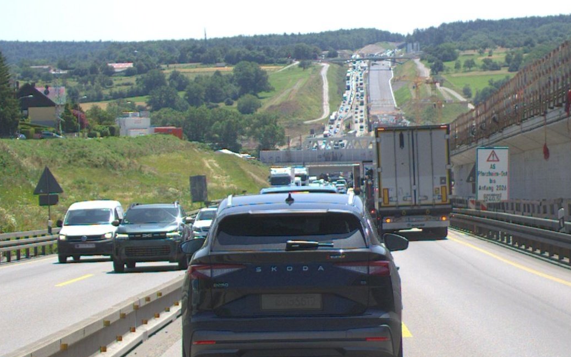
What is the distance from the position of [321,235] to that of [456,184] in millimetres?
50733

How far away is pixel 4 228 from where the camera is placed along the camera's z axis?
64.0 m

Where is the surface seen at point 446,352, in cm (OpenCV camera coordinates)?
(164, 176, 1909)

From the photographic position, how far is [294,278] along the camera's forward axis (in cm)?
1442

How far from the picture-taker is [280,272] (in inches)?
569

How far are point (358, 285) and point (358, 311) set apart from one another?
0.66ft

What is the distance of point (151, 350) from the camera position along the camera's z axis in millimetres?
20360

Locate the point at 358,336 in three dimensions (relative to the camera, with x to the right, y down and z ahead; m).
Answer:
(0.57, 1.22, 14.53)

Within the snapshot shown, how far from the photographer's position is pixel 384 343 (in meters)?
14.4

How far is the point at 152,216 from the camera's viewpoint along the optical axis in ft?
162

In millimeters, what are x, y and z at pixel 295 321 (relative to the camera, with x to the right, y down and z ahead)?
(80, 1084, 14400)

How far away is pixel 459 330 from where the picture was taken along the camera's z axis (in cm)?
2212

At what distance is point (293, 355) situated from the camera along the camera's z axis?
14457 mm

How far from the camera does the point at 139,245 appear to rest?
4666 centimetres

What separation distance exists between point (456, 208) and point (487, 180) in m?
5.21
